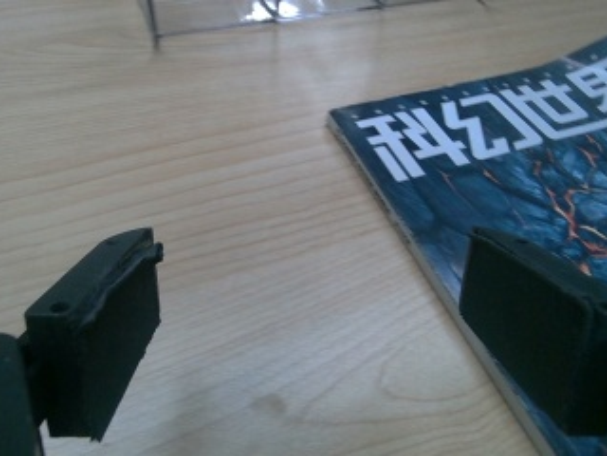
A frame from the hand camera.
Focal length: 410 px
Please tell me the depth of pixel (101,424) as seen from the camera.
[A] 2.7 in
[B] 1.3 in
A
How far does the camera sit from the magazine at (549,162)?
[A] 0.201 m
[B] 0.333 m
A
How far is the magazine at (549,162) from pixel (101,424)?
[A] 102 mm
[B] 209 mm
B
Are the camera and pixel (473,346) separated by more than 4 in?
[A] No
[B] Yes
B
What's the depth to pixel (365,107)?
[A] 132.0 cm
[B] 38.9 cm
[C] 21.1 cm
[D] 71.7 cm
C
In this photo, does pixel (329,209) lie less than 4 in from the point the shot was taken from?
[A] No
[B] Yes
A
